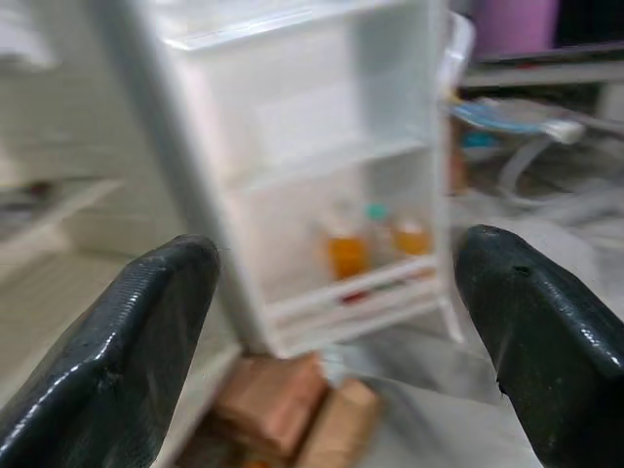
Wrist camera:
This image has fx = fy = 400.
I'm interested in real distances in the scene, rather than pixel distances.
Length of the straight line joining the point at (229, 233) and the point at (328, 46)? About 30.7 cm
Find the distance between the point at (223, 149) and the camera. About 59.9 cm
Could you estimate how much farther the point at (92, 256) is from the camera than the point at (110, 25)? About 31.4 cm
